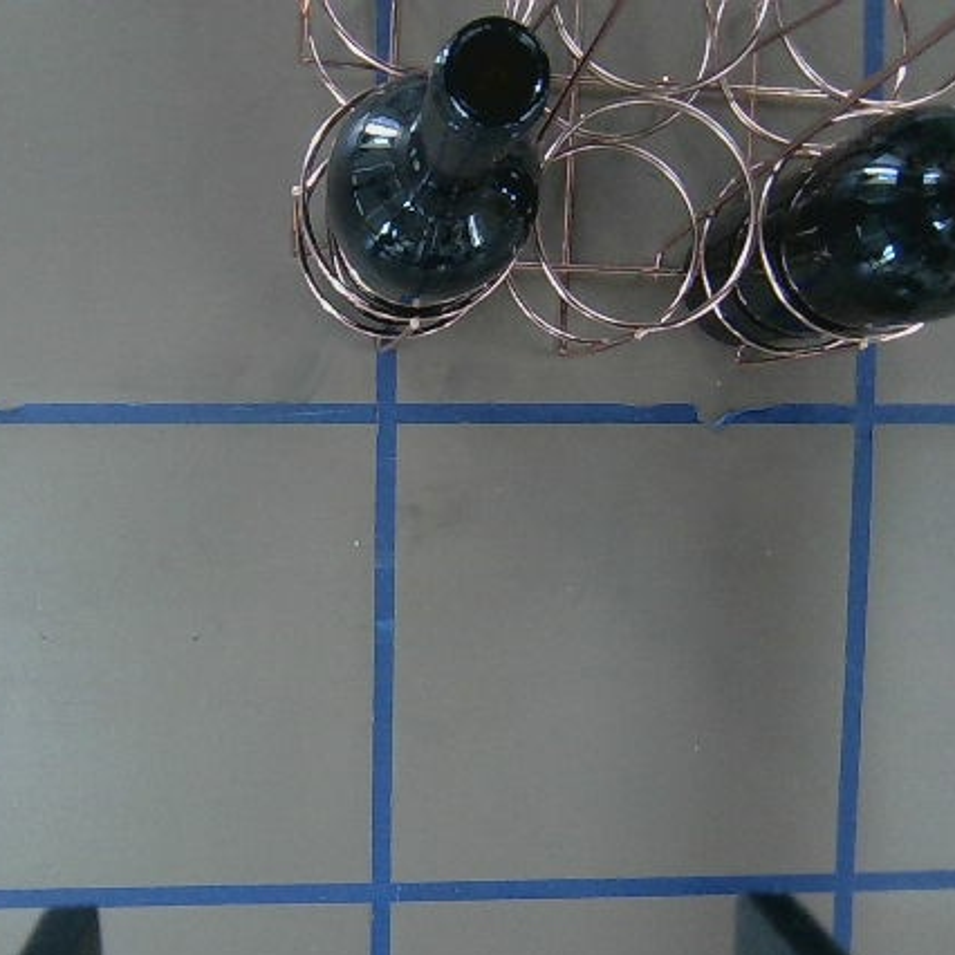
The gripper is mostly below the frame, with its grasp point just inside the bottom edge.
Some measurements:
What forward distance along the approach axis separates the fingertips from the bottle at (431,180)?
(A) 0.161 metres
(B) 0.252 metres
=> (A) 0.161 metres
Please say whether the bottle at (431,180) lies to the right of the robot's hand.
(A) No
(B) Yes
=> (B) Yes
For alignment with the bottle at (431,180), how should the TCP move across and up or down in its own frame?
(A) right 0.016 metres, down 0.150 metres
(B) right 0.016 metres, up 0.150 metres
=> (B) right 0.016 metres, up 0.150 metres
